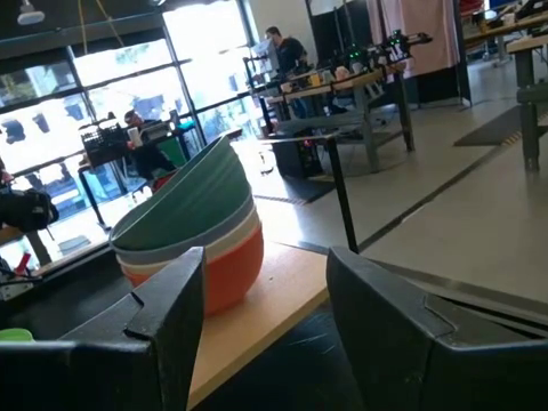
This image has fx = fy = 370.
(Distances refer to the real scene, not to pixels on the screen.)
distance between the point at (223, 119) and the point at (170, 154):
0.96 m
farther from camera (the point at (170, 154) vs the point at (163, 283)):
the point at (170, 154)
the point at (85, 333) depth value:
0.06 m
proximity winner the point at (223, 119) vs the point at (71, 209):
the point at (71, 209)
